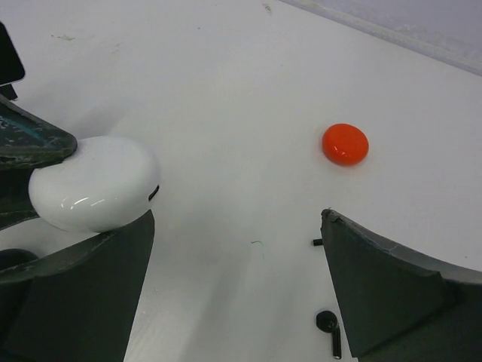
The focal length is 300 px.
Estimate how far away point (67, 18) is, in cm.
39.1
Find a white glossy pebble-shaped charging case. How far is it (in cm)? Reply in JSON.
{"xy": [95, 184], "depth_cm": 10.5}
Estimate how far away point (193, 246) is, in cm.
24.7
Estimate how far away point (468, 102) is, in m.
0.390
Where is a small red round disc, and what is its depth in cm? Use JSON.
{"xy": [346, 144], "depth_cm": 30.3}
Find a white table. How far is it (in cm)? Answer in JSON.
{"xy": [226, 68], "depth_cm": 37.3}
